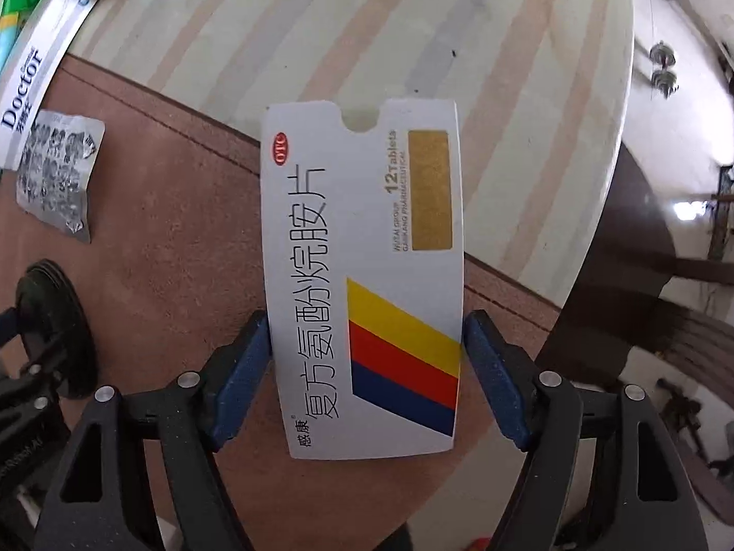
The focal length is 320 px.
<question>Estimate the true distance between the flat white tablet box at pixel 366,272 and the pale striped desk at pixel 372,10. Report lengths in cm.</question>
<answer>11.1 centimetres.</answer>
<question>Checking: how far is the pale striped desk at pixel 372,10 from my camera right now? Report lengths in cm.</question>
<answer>11.5 centimetres.</answer>
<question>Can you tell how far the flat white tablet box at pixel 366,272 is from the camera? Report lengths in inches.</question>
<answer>4.2 inches.</answer>
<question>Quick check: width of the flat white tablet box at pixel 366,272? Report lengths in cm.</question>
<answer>6.9 centimetres.</answer>
